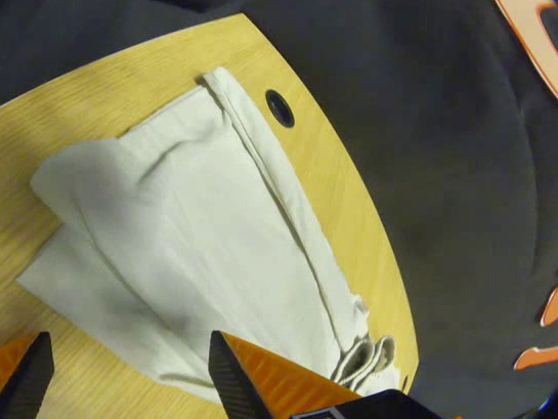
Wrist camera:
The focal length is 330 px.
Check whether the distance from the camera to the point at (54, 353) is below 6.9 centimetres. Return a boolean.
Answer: False
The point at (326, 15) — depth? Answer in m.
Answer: 0.401
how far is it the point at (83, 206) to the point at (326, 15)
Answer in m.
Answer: 0.440
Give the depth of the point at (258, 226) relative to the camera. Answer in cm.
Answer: 29.8
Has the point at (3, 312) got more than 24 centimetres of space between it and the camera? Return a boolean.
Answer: False
